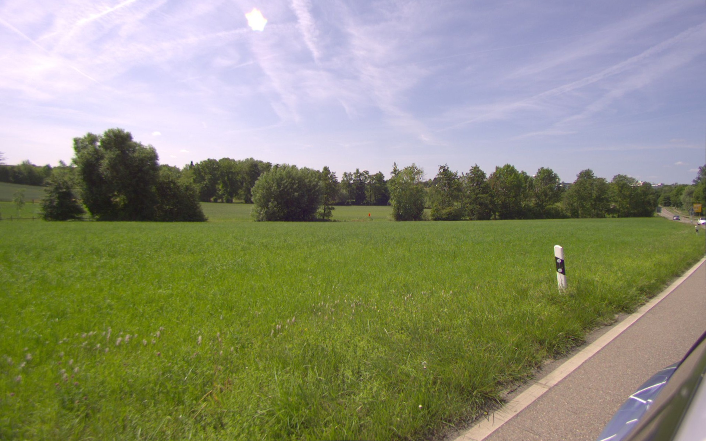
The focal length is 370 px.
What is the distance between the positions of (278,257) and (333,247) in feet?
10.9

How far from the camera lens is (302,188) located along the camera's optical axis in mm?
72836

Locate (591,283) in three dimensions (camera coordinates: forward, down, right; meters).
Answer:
(6.63, 1.17, 4.42)

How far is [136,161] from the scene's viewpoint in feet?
175

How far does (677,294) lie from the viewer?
7154 millimetres

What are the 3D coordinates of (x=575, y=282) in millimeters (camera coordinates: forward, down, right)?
(6654, 1169, 4142)

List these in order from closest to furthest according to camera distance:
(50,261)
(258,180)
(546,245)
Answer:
(50,261) < (546,245) < (258,180)

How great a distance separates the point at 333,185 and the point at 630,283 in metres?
71.6

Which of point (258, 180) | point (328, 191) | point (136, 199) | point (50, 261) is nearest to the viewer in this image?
point (50, 261)

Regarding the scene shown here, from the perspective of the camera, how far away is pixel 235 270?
757 cm

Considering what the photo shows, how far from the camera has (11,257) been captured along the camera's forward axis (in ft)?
28.2

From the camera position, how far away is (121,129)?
54.3 m

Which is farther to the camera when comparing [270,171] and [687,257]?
[270,171]

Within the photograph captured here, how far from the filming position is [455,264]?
955cm

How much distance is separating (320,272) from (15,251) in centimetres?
956

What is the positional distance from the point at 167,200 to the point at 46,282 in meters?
59.4

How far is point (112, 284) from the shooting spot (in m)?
5.52

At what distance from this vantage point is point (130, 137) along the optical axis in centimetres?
5573

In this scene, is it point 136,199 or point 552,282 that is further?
point 136,199

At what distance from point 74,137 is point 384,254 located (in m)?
60.9

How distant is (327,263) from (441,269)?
268 cm

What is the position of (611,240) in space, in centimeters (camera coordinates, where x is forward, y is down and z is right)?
(2025, 131, 1462)

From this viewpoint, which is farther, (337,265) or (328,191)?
(328,191)
